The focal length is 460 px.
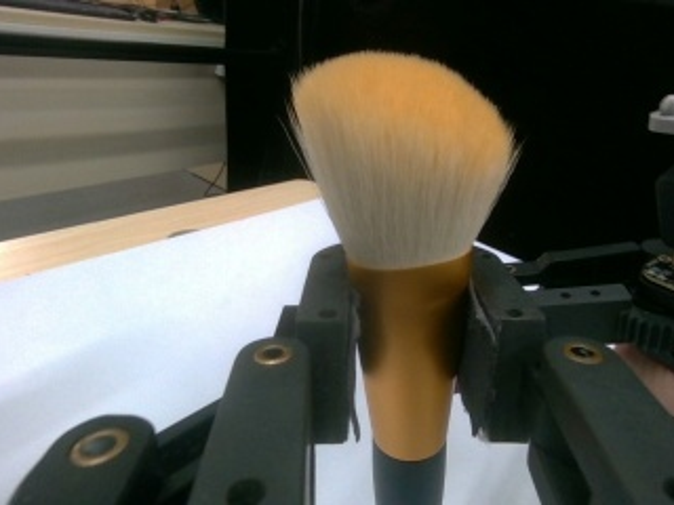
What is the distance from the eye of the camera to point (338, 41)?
1.387 meters

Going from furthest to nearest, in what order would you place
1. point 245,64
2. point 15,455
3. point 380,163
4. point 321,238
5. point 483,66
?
point 245,64, point 483,66, point 321,238, point 15,455, point 380,163

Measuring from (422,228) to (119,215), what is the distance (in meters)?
1.981

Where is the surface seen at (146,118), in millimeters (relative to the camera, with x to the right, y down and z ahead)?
(-638, -450, 1561)

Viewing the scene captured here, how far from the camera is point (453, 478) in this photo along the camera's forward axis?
0.254 m

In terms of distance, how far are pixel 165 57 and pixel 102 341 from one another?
0.999 m

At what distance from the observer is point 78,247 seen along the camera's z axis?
441 millimetres

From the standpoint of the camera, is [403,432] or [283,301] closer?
[403,432]

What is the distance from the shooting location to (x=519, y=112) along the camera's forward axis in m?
1.083

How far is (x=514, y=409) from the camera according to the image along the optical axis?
2.88 inches

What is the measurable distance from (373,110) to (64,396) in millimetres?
274

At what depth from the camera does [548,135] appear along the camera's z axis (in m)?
1.043

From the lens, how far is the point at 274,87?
1.354 metres

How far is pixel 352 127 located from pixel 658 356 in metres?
0.148

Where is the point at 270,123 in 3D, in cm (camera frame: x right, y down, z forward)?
(-20.0, -39.5, 140.4)

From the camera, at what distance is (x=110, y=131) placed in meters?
1.491

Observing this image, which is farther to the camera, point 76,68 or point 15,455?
point 76,68

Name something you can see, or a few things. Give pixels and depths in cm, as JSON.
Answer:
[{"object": "upright brush", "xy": [407, 240], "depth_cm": 7.8}]
